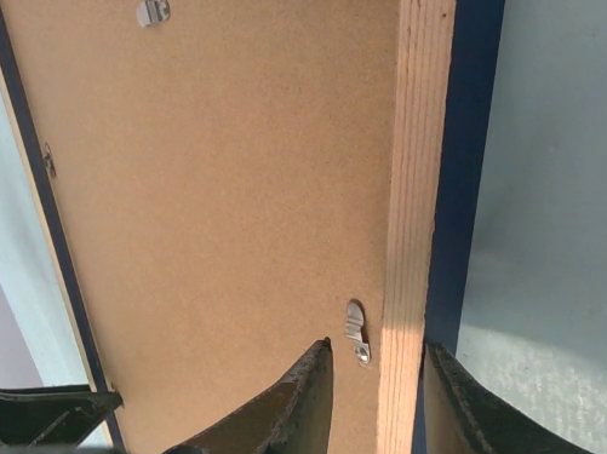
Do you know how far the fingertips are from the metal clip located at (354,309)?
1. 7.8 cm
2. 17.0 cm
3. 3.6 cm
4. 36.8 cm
3
